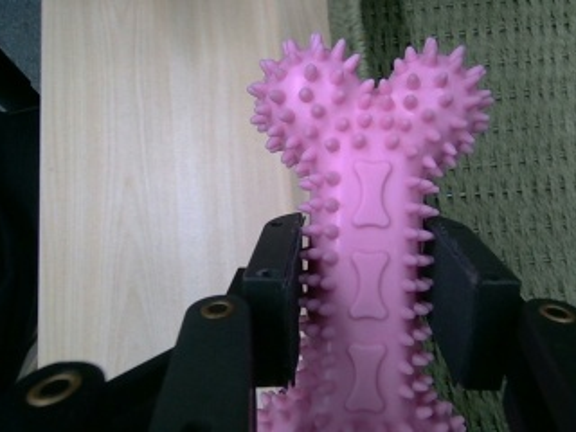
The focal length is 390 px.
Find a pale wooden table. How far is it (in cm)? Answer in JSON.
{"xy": [159, 162], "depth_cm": 30.1}
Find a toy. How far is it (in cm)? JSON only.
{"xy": [373, 234], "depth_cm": 7.6}
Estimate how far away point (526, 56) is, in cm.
30.0
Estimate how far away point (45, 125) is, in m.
0.31
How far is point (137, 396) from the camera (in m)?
0.06
